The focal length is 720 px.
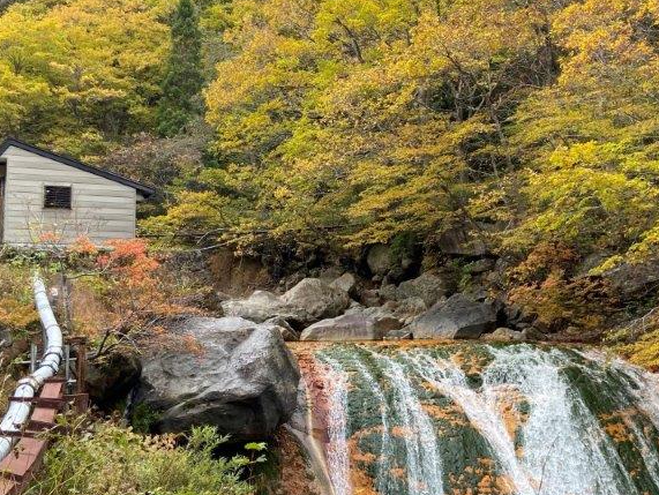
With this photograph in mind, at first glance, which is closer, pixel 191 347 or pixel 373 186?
pixel 191 347

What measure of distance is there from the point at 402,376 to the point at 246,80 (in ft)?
45.8

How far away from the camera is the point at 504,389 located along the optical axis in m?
12.6

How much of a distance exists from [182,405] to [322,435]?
2.70m

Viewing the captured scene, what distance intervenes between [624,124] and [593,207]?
218cm

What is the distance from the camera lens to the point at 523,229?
630 inches

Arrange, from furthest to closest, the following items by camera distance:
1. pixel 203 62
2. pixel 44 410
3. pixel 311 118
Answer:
pixel 203 62
pixel 311 118
pixel 44 410

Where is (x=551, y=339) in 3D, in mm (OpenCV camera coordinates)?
(5171, 2145, 16653)

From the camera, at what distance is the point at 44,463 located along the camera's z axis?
547 cm

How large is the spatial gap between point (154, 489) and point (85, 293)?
641 cm

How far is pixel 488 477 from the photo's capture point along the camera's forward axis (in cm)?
1074

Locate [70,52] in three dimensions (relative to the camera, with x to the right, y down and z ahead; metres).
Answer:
(-12.23, -9.26, 34.07)

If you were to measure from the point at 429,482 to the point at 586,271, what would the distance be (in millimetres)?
8154

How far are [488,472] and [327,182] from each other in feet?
44.0

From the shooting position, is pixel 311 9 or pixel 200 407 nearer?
pixel 200 407

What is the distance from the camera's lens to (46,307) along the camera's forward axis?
910 cm

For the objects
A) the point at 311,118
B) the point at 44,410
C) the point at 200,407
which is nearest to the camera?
the point at 44,410

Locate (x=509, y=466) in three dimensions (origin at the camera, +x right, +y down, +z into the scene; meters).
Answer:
(2.74, 3.32, 10.91)

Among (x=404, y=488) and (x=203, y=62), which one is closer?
(x=404, y=488)

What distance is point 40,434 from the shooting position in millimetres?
5532

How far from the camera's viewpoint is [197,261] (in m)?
27.1

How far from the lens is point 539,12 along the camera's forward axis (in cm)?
1887

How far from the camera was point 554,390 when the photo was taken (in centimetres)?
1244
